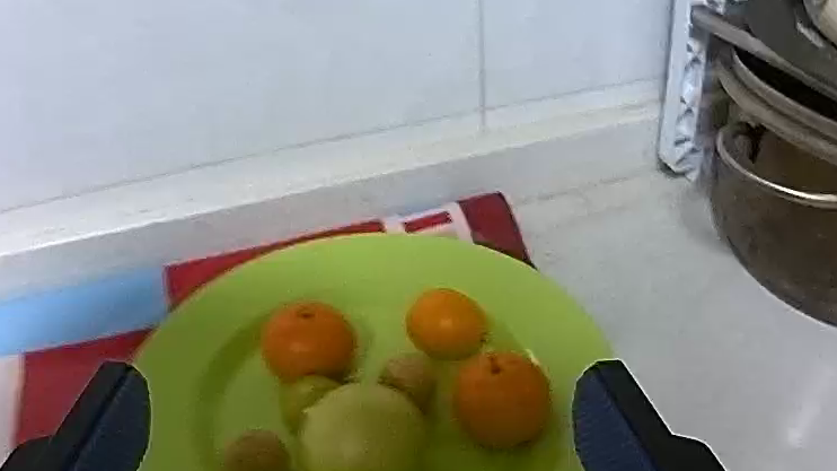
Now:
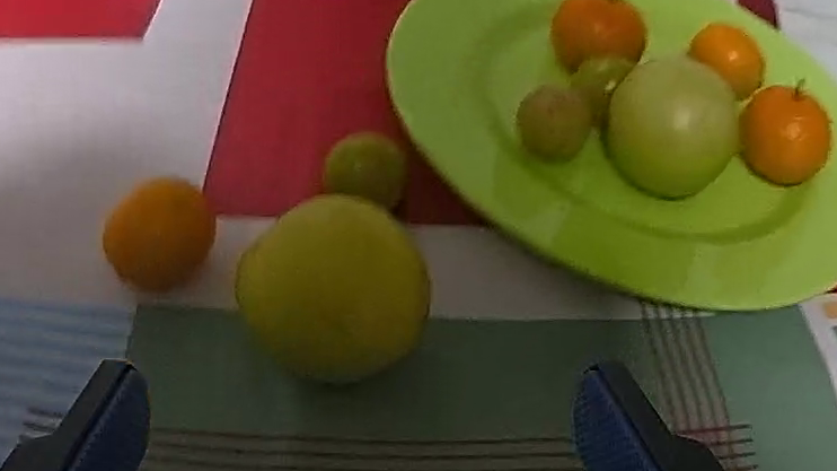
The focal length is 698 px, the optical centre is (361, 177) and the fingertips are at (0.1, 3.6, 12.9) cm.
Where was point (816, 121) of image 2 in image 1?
[526, 381]
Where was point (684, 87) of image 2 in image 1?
[349, 425]
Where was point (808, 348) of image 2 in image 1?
out of view
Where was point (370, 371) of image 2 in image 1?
out of view
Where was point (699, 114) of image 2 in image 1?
[368, 448]
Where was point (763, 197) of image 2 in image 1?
[490, 468]
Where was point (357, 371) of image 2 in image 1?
out of view
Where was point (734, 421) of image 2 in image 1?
out of view
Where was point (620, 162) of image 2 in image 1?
out of view
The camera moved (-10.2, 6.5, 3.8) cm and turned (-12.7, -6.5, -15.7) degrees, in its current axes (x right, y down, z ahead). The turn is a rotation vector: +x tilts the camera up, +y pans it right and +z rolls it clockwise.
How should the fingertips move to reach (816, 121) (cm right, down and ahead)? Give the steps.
In image 1: (526, 381)
Lens distortion: too large to triangulate
Estimated depth: about 23.0 cm
Right of the camera: about 17.8 cm
Down from the camera: about -2.2 cm
From the fingertips = (right, down, depth) - fingertips = (17.8, -2.2, 23.0) - (0.1, 3.6, 12.9) = (17.7, -5.8, 10.1) cm
Is that point where the fingertips would close? no
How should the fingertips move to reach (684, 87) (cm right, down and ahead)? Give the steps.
In image 1: (349, 425)
Lens distortion: too large to triangulate
Estimated depth: about 21.8 cm
Right of the camera: about 11.0 cm
Down from the camera: about -3.1 cm
From the fingertips = (right, down, depth) - fingertips = (11.0, -3.1, 21.8) - (0.1, 3.6, 12.9) = (10.9, -6.7, 8.9) cm
Is that point where the fingertips would close? no
